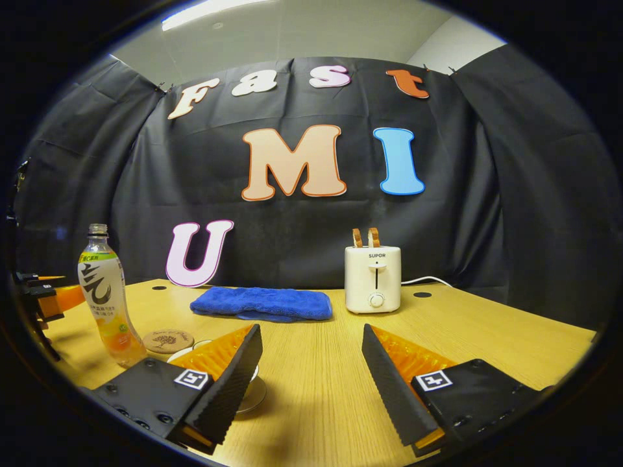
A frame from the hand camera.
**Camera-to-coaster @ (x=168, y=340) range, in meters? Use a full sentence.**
The scene depth at the coaster @ (x=168, y=340) is 0.252 m.

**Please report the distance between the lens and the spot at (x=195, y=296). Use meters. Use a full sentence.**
Seen from the camera, the spot at (x=195, y=296) lies at a depth of 0.575 m.

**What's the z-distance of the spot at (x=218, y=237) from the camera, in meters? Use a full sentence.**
From where the picture was taken, the spot at (x=218, y=237) is about 0.767 m away.

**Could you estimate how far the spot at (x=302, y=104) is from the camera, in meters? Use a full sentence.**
The camera's distance to the spot at (x=302, y=104) comes out to 0.760 m.

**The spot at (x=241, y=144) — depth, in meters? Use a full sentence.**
The estimated depth of the spot at (x=241, y=144) from the camera is 0.775 m.

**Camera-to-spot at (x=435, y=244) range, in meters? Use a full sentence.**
The camera's distance to the spot at (x=435, y=244) comes out to 0.653 m.

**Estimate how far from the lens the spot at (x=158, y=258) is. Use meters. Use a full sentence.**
In camera coordinates, the spot at (x=158, y=258) has a depth of 0.815 m.

